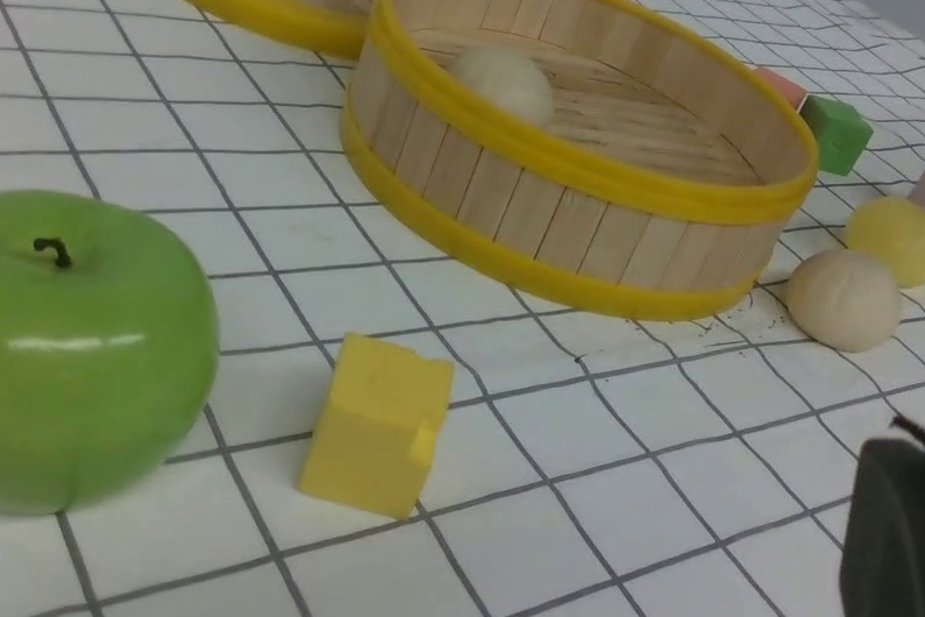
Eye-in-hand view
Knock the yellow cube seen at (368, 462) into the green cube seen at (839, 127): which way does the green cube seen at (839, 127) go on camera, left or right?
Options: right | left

right

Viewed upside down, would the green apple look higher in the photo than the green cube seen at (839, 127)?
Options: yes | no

yes

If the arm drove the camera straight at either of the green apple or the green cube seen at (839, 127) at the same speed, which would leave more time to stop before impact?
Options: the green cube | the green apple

the green cube

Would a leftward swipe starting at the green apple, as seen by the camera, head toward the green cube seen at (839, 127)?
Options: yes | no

no

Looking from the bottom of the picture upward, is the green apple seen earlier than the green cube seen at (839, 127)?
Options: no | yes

yes

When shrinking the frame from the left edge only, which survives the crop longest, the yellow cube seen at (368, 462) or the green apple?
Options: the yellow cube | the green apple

the yellow cube

